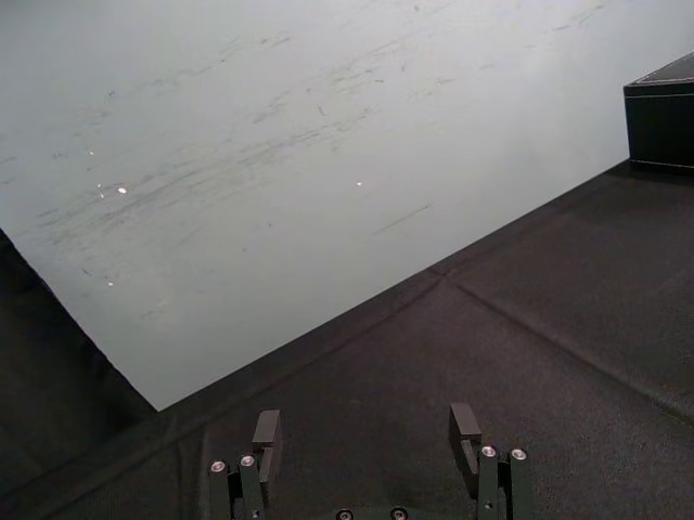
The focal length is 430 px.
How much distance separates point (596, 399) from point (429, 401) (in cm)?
12.4

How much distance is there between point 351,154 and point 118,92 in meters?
0.34

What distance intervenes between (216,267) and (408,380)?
1.240ft

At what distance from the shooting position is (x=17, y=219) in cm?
60.1

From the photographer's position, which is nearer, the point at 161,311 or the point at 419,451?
the point at 419,451

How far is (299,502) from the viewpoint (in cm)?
31.7

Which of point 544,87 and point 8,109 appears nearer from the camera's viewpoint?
point 8,109

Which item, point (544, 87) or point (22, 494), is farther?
point (544, 87)

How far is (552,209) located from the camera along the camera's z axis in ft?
1.89

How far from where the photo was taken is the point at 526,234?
0.54 metres

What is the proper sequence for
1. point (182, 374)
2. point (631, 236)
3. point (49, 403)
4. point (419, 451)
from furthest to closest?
point (182, 374)
point (49, 403)
point (631, 236)
point (419, 451)

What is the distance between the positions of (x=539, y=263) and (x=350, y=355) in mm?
233

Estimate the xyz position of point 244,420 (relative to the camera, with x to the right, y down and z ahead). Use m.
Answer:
(-0.110, 0.166, 0.443)

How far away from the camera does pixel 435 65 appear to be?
2.097 feet

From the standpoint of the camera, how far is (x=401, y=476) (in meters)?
0.30

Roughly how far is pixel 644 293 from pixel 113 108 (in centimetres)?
66.8

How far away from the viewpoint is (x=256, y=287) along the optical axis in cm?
67.1

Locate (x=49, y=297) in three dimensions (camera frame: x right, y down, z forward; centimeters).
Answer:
(-43.1, 5.3, 61.0)

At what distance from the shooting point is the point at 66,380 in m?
0.58

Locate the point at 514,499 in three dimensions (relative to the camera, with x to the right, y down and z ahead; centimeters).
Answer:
(4.8, 7.0, 12.4)

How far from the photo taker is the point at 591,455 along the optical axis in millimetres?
259

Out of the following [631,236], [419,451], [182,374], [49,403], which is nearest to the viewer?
[419,451]

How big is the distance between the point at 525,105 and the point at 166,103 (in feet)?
1.80
